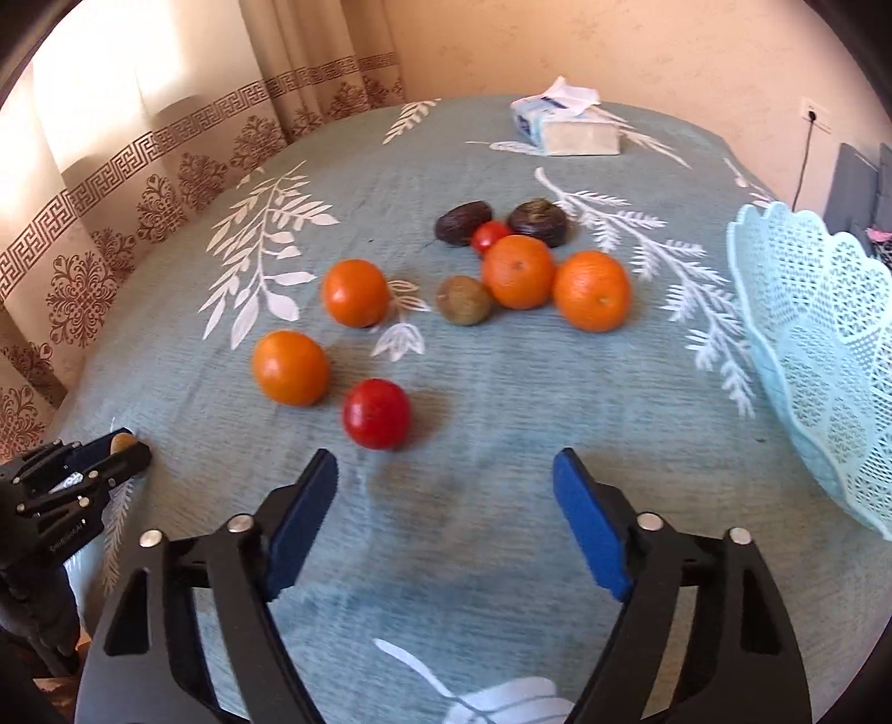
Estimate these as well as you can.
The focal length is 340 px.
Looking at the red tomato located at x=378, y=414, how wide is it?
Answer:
Roughly 1.1 inches.
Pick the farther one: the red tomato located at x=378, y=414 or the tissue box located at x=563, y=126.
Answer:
The tissue box.
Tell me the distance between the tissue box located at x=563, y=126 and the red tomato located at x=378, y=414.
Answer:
Roughly 13.3 inches.
